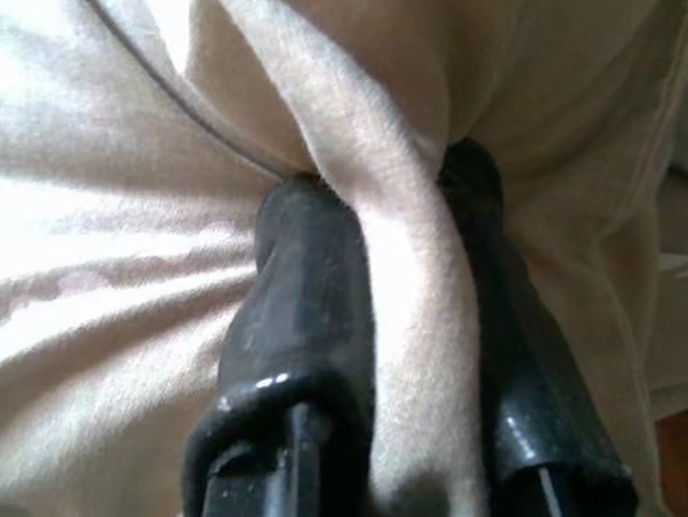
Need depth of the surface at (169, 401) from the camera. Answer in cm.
9.1

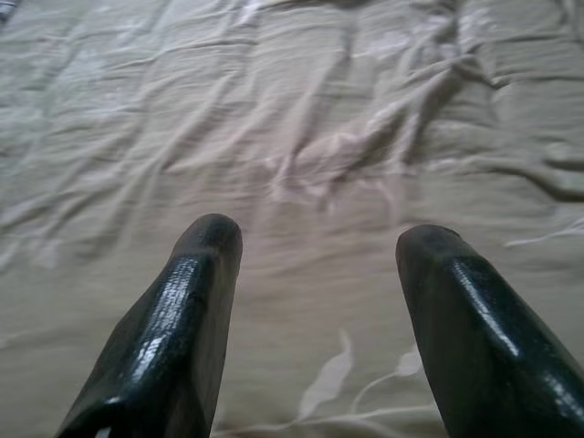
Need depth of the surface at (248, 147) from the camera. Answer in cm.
39.7

